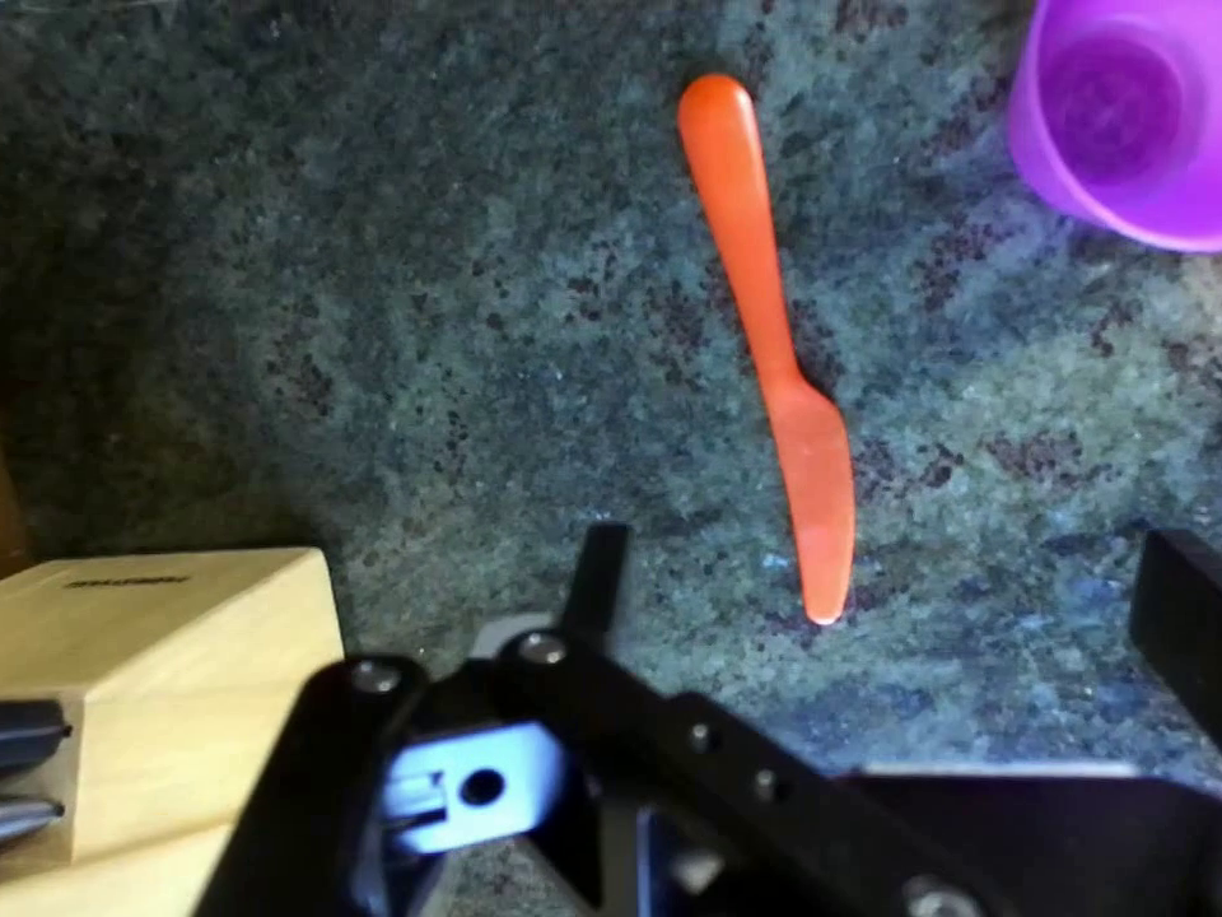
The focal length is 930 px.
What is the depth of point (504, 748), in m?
0.113
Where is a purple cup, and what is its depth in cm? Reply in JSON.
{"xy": [1220, 113], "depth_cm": 25.6}
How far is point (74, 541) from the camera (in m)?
0.342
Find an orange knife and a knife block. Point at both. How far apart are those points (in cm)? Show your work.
Orange knife: at (811, 460), depth: about 29.8 cm
Knife block: at (203, 638), depth: about 25.8 cm
Difference across the image: about 17.9 cm
Depth difference = 29.8 - 25.8 = 4.0 cm
Straight-line distance = sqrt(difference across the image^2 + depth difference^2) = sqrt(17.9^2 + 4.0^2) = 18.3 cm
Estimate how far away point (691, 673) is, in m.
0.323
